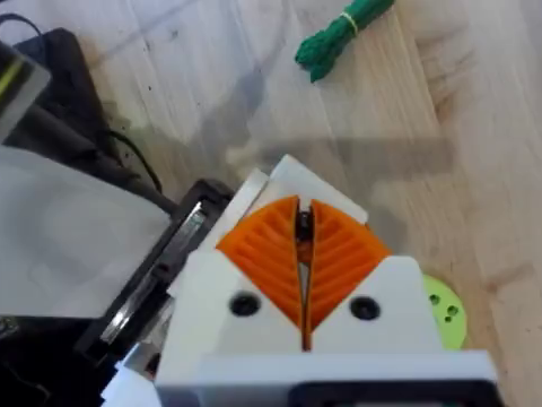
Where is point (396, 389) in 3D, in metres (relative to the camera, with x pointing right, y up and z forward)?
(0.028, -0.041, 0.090)

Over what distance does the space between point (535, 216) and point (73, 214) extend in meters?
0.371

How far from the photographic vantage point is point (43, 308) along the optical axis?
0.162 metres

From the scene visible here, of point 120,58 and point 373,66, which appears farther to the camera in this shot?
point 120,58

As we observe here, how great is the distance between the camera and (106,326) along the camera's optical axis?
19.5 cm

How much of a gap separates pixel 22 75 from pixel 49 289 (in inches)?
3.39

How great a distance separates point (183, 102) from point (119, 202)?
0.229 m

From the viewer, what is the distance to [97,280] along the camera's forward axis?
0.178 metres

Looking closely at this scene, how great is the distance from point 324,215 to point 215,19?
27.6cm

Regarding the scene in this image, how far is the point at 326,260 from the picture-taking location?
0.140 metres

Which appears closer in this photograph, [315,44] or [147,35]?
[315,44]

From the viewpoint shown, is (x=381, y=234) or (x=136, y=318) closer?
(x=136, y=318)

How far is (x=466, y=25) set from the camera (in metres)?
0.345

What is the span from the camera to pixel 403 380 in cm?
9.2

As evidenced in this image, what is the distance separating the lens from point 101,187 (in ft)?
0.542

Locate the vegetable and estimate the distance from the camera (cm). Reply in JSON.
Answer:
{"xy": [343, 28], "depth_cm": 33.8}

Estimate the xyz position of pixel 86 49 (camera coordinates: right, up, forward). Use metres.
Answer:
(-0.169, 0.142, 0.387)

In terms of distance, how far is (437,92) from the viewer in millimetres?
355
